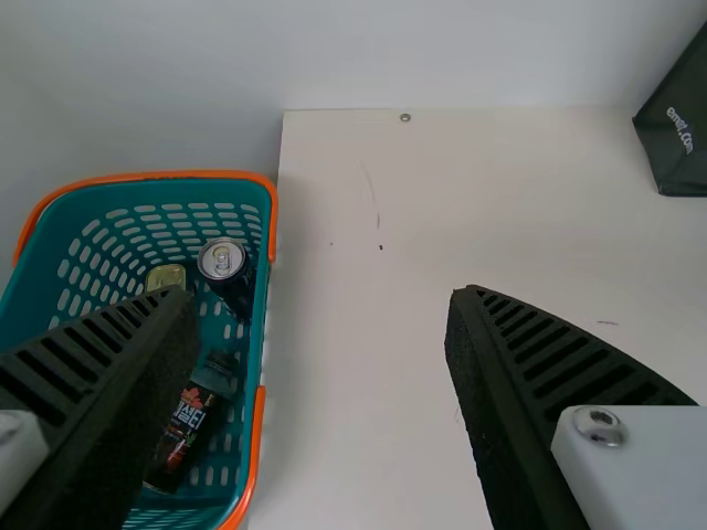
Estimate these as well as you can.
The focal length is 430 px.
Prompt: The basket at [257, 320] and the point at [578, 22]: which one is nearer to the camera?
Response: basket at [257, 320]

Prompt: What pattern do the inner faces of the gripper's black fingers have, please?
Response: Parallel ridges or slots

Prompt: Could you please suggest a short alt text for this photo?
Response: Gripper above a table beside a basket of drinks

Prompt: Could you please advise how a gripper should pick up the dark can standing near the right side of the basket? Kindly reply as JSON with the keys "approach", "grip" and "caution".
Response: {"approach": "from above, with the fingers on either side of the can", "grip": "gently around the can's sides", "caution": "avoid denting the can or hitting the basket wall"}

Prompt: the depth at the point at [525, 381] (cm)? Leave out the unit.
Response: 8.2

